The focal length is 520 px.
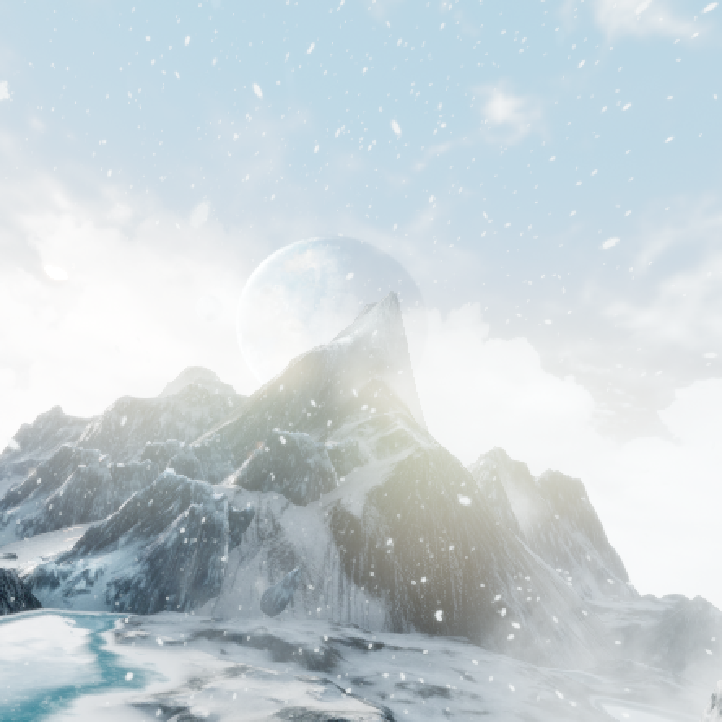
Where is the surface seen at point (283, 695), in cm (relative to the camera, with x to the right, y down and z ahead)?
(-168, 723, 1076)

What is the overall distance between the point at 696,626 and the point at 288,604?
76.3ft

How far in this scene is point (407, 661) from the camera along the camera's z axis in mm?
17843

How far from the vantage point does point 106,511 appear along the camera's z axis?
33.1 meters

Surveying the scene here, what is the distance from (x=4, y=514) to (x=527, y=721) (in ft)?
102

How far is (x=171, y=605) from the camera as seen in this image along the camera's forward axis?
66.7 ft

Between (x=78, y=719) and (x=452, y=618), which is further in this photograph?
(x=452, y=618)

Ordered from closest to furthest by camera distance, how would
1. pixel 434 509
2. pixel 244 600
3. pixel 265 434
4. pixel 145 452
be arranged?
pixel 244 600 < pixel 434 509 < pixel 145 452 < pixel 265 434

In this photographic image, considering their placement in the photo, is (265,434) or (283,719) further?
(265,434)

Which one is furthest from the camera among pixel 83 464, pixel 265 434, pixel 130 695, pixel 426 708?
pixel 265 434

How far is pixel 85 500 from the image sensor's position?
32679 mm

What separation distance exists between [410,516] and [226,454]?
21.4m

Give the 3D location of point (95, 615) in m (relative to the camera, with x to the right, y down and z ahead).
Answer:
(-9.73, 9.42, 18.00)

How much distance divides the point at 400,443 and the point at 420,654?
65.2 ft

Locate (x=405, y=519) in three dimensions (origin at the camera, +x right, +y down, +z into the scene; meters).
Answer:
(2.36, 8.96, 28.49)

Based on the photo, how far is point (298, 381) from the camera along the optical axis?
52189 millimetres

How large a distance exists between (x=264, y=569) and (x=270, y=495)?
6.24 meters

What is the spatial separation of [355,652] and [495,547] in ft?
47.5

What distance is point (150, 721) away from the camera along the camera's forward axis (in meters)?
9.00

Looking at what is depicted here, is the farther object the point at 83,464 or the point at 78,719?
the point at 83,464

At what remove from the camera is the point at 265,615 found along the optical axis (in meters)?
21.5

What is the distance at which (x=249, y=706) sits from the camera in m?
9.95

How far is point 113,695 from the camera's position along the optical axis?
10162 mm
